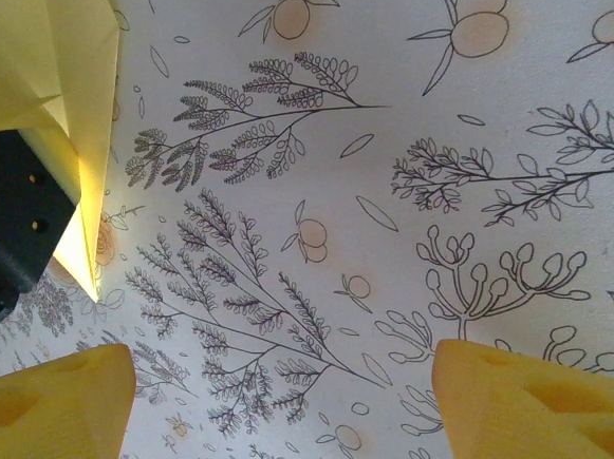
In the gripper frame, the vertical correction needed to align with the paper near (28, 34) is 0.064 meters up.
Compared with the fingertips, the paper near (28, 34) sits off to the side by 0.106 meters left.
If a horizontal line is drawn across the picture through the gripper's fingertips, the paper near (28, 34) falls above it.
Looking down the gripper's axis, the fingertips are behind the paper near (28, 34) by 0.118 meters.
